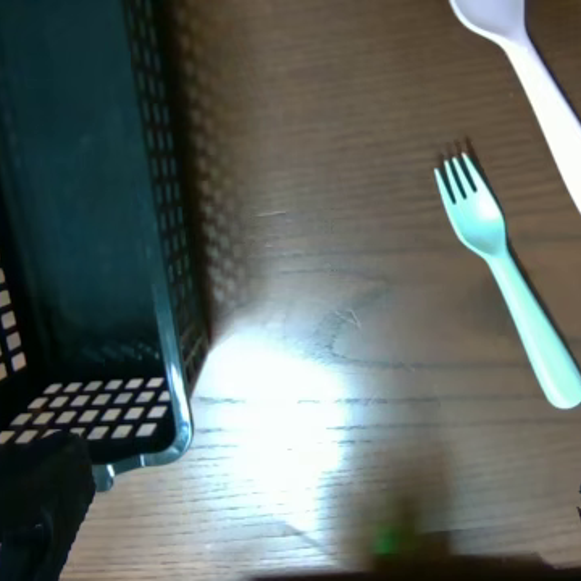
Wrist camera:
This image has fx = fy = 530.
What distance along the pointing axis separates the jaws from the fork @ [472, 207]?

~19.8 cm

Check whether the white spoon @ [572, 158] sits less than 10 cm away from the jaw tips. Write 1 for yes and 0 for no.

0

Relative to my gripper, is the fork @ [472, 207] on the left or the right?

right

